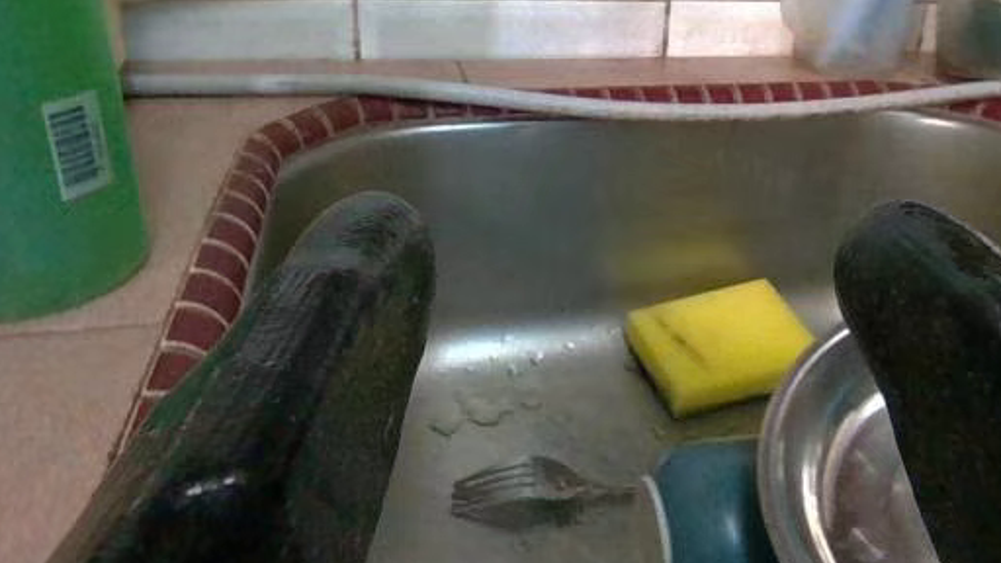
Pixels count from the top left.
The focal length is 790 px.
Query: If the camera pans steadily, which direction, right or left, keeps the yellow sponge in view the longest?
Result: right
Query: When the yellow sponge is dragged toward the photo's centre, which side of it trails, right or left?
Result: right
